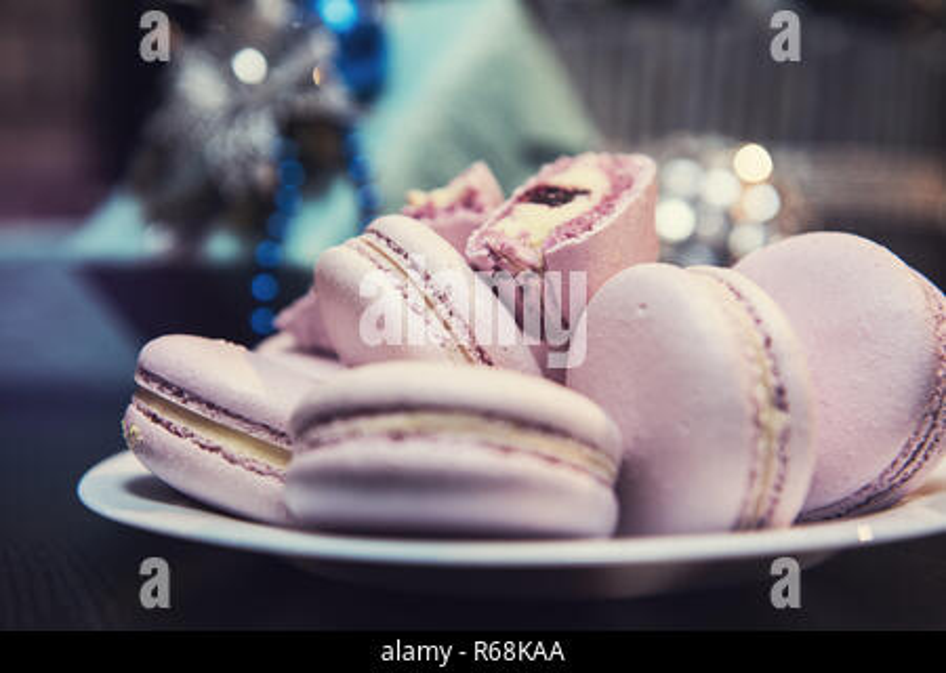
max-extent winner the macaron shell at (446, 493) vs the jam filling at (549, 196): the macaron shell
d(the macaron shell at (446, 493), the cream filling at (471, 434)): 1.0 cm
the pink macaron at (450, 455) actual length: 4.3 cm
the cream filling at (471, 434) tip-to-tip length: 4.1 cm
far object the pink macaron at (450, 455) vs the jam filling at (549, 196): the jam filling
